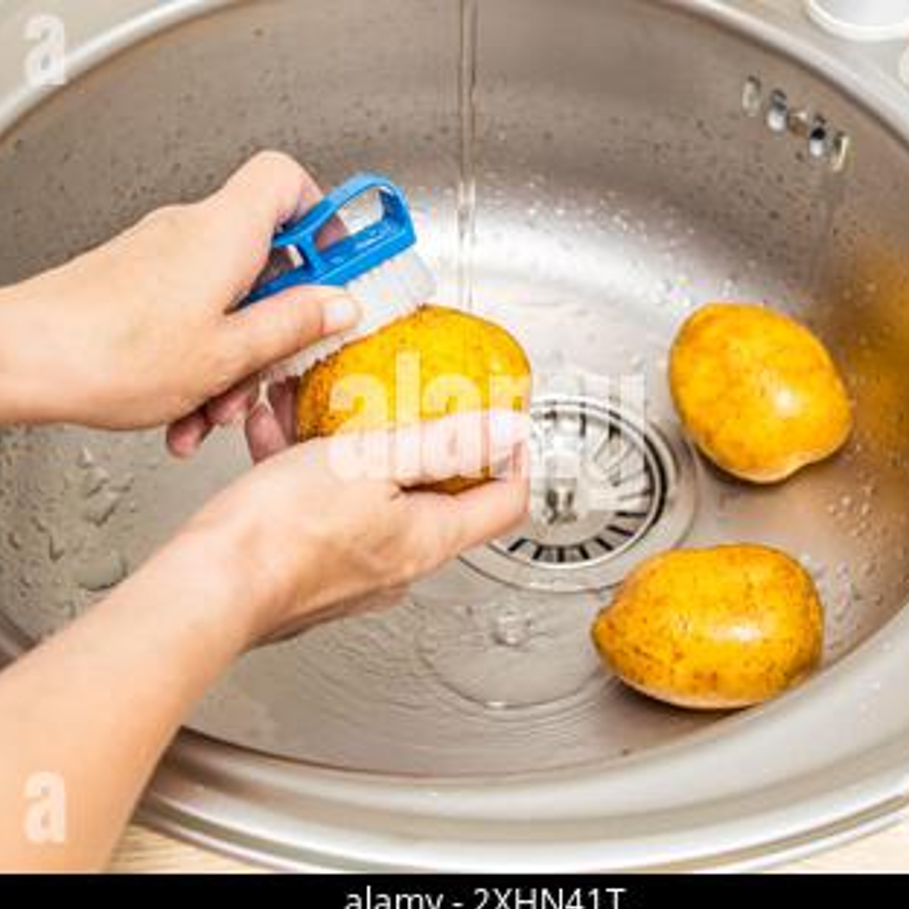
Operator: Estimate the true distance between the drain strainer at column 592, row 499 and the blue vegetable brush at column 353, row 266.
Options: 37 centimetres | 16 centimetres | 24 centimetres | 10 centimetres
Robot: 24 centimetres
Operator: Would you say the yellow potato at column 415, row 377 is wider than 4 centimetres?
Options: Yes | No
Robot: Yes
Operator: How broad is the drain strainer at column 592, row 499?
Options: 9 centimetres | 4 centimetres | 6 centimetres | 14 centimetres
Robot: 9 centimetres
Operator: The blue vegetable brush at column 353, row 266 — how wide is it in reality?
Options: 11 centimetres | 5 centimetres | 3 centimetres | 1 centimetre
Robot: 5 centimetres
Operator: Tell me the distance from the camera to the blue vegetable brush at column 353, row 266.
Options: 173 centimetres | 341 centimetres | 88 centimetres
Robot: 88 centimetres
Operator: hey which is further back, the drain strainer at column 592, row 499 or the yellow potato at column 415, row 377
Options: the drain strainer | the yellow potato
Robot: the drain strainer
